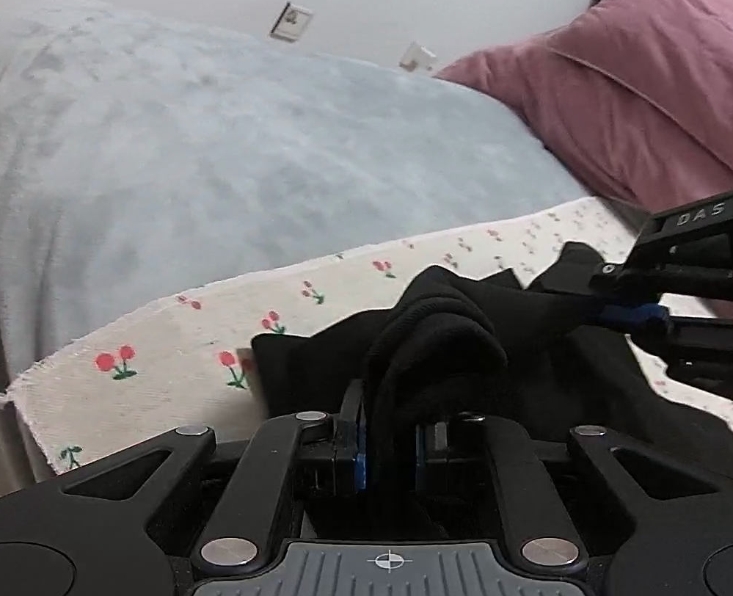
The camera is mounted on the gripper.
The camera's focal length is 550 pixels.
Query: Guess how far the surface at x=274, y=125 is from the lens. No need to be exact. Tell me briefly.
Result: Roughly 29 cm.
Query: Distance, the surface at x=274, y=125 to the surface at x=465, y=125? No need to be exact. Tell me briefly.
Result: Estimated: 28 cm.
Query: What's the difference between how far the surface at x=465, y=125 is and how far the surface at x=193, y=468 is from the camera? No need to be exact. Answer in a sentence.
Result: It's 43 cm deeper.
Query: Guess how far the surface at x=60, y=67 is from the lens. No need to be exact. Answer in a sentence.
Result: It's about 21 cm away.
